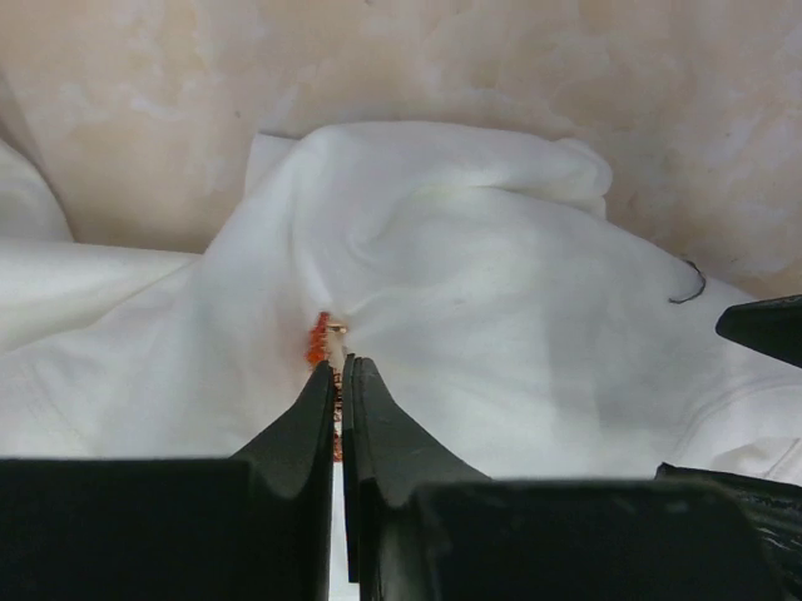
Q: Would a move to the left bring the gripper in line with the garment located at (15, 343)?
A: yes
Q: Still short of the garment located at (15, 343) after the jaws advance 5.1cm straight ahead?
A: no
